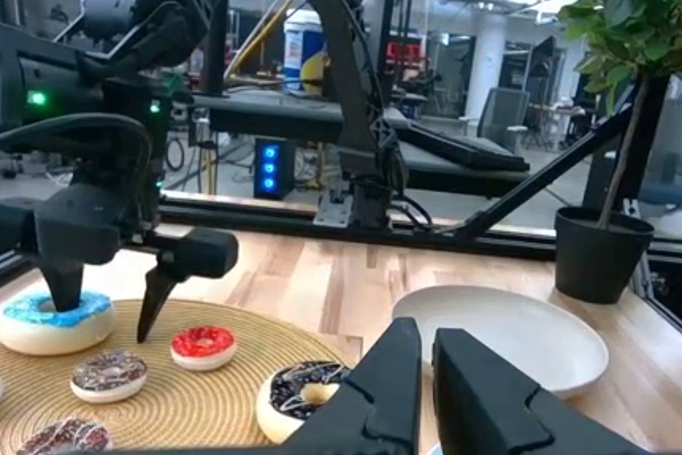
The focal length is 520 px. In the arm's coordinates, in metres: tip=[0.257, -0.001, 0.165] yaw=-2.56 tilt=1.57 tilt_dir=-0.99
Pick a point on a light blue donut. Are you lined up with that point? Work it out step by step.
Light blue donut: at (22, 311)
Going straight down, the gripper lands: below the image
Error right in the image ≈ -0.298 m
Error up in the image ≈ 0.289 m
Image right, in the arm's axes = (cos(yaw), sin(yaw)) = (cos(-2.56), sin(-2.56)) = (-0.836, -0.549)
Image up, in the arm's axes = (-sin(yaw), cos(yaw)) = (0.549, -0.836)
Move = error right × image right + error up × image up = -0.298 × (-0.836, -0.549) + 0.289 × (0.549, -0.836) = (0.408, -0.078) m
Goal = tip + move = (0.257, -0.001) + (0.408, -0.078) = (0.665, -0.079) m
Distance to move = √(0.408² + (-0.078)²) = 0.415 m
Lined up (within 0.02 m)? 0.415 ≥ 0.02, so no
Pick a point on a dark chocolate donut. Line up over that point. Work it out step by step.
Dark chocolate donut: at (311, 373)
Going straight down, the gripper lands: below the image
Error right in the image ≈ -0.046 m
Error up in the image ≈ 0.225 m
Image right, in the arm's axes = (cos(yaw), sin(yaw)) = (cos(-2.56), sin(-2.56)) = (-0.836, -0.549)
Image up, in the arm's axes = (-sin(yaw), cos(yaw)) = (0.549, -0.836)
Move = error right × image right + error up × image up = -0.046 × (-0.836, -0.549) + 0.225 × (0.549, -0.836) = (0.162, -0.163) m
Goal = tip + move = (0.257, -0.001) + (0.162, -0.163) = (0.419, -0.164) m
Distance to move = √(0.162² + (-0.163)²) = 0.230 m
Already lined up (within 0.02 m)? 0.230 ≥ 0.02, so no
